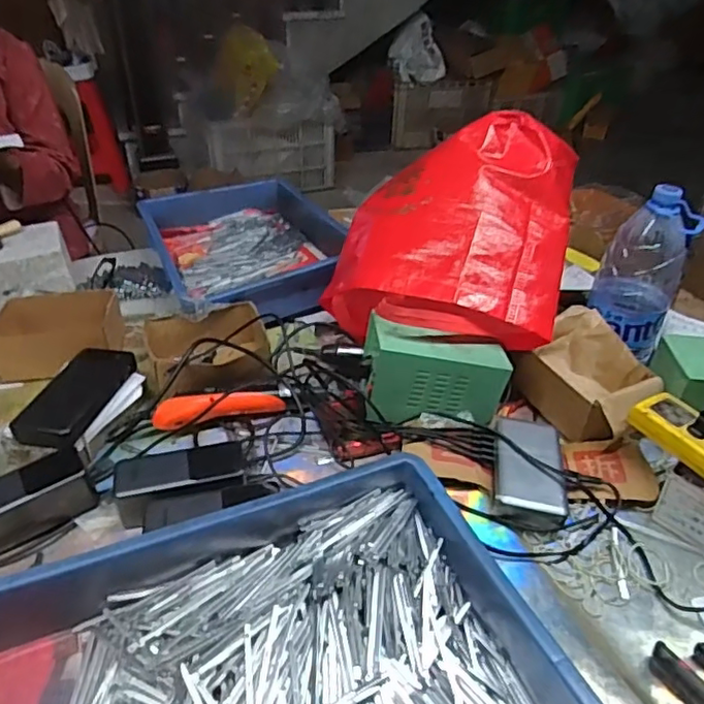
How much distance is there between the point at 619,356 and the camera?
74.9 cm

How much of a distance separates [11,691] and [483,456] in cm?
48.0

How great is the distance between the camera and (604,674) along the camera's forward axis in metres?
0.50

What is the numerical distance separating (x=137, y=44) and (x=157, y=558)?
8.007 feet

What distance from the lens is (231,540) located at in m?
0.55

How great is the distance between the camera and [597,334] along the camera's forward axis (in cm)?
77.7

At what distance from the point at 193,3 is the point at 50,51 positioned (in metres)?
0.57

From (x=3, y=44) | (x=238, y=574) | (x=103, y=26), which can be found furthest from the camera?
(x=103, y=26)

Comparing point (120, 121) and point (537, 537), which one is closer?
point (537, 537)

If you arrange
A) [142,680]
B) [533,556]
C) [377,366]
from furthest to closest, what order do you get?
[377,366], [533,556], [142,680]

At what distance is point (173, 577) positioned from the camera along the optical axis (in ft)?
1.79

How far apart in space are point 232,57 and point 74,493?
1979 mm

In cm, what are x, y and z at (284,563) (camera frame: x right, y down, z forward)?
(-6.0, 18.7, 54.7)

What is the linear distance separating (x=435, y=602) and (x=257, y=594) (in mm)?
150

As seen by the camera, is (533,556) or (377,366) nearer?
(533,556)

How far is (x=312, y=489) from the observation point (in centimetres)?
57.2

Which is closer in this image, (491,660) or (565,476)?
(491,660)

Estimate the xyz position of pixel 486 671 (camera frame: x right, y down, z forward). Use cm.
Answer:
(10.7, 25.4, 49.0)

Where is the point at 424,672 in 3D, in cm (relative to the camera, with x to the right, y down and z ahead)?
(5.6, 24.8, 47.6)

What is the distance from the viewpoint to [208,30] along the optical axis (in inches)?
97.05

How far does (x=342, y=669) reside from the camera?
1.533ft

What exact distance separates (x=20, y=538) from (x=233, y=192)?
30.10 inches

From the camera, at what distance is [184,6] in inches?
94.77
